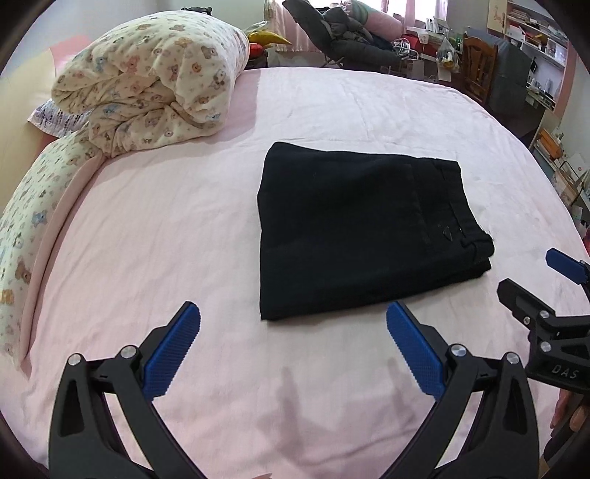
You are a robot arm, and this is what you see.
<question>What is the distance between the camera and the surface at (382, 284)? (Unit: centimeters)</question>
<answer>20.9</answer>
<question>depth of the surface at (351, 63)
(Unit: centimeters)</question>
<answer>108.7</answer>
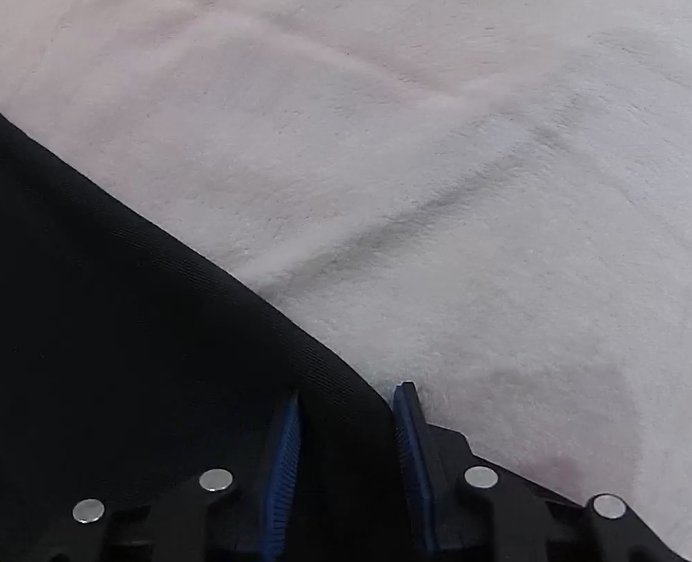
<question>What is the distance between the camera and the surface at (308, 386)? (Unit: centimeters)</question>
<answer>11.2</answer>
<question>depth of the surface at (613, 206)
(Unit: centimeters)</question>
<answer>12.7</answer>
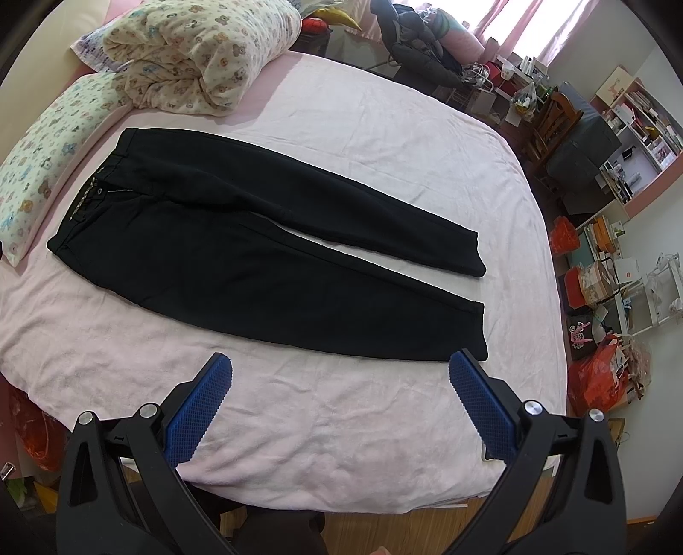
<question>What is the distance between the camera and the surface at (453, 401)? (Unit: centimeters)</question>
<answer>37.7</answer>
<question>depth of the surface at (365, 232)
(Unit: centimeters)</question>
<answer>43.8</answer>
